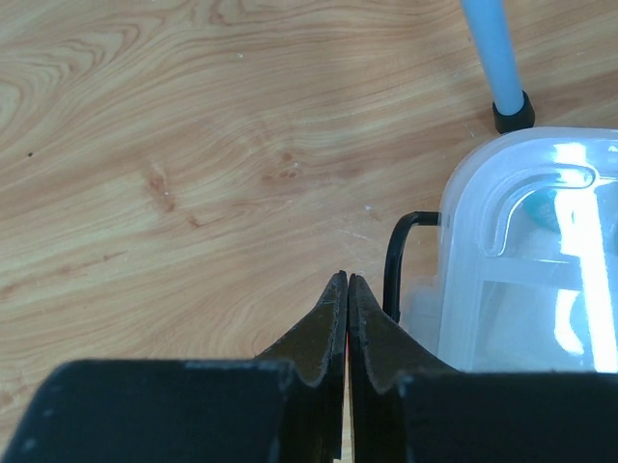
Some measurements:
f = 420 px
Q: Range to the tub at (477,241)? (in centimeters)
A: That's 11.8 centimeters.
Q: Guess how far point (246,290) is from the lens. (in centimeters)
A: 28.2 centimeters, roughly.
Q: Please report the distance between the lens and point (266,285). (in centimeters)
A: Maybe 27.7 centimeters.
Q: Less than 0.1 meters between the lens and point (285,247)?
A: No.
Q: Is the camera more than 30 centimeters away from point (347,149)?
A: No.
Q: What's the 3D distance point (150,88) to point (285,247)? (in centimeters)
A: Somewhere around 13.3 centimeters.
